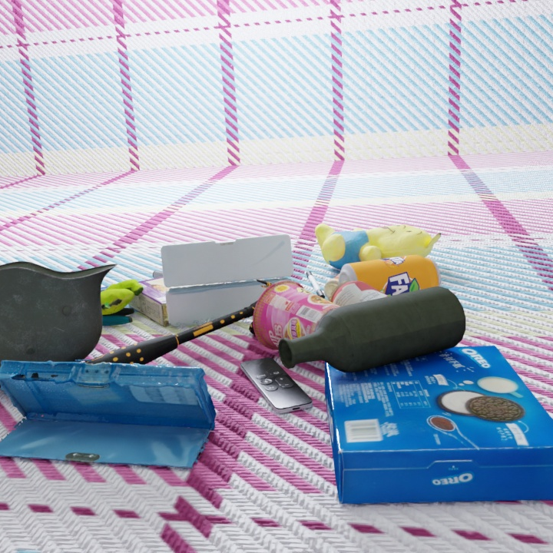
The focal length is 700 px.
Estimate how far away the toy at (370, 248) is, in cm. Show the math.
Edges: (315, 235), (439, 237)
Actual span ≈ 23.2 cm
Span in the image = √((439 - 315)² + (237 - 235)²) = 124 px
Depth = focal length × actual span / span in the image = 700 × 23.2 / 124 = 131.0 cm
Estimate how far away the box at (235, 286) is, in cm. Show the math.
Edges: (163, 281), (293, 269)
Actual span ≈ 19.7 cm
Span in the image = √((293 - 163)² + (281 - 269)²) = 131 px
Depth = focal length × actual span / span in the image = 700 × 19.7 / 131 = 105.3 cm
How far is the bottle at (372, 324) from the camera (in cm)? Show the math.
Edges: (278, 355), (463, 311)
Actual span ≈ 20.3 cm
Span in the image = √((463 - 278)² + (355 - 311)²) = 190 px
Depth = focal length × actual span / span in the image = 700 × 20.3 / 190 = 74.8 cm
